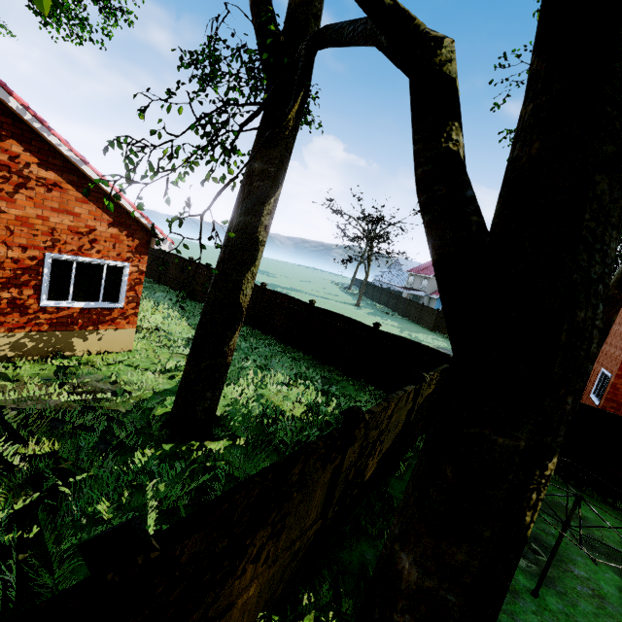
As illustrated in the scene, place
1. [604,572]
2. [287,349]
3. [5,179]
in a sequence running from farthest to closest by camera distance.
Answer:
1. [287,349]
2. [5,179]
3. [604,572]

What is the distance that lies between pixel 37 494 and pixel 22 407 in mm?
2762

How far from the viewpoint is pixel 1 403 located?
6.31 meters

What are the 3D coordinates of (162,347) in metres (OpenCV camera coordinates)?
(-5.09, 1.25, 10.68)

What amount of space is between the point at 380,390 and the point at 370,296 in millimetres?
42096

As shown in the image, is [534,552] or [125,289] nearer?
[534,552]

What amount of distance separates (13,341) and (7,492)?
4.81 metres

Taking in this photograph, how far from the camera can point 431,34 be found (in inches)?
59.9

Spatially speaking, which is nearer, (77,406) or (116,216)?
(77,406)

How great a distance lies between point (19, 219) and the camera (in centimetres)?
727

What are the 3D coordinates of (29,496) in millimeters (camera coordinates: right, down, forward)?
(-4184, 2753, 4625)

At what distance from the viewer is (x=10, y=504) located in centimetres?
445

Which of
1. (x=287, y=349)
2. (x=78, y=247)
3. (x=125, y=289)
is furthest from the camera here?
(x=287, y=349)

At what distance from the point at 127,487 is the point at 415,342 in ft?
31.4

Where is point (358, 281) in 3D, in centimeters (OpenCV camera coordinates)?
(1198, -754, 7906)

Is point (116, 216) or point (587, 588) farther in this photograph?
point (116, 216)

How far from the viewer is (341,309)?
32531mm

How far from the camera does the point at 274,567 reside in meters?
3.60

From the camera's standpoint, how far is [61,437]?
5770 millimetres

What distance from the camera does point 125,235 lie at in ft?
30.0

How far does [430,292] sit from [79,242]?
49.8 meters

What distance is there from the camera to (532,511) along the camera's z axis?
38.6 inches

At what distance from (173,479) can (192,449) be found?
0.89 metres
